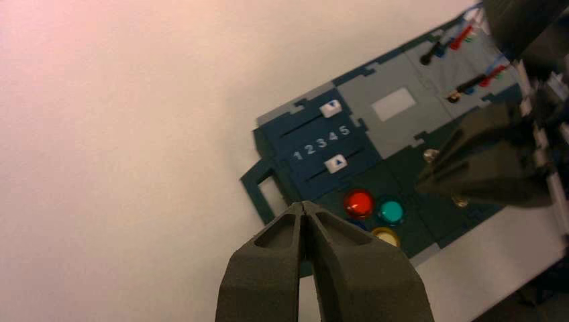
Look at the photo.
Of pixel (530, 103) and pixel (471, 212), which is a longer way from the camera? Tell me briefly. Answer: Pixel (471, 212), I'd say.
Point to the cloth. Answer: I don't see the cloth anywhere in the frame.
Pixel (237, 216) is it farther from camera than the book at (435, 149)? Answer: No book in view, so I can't say.
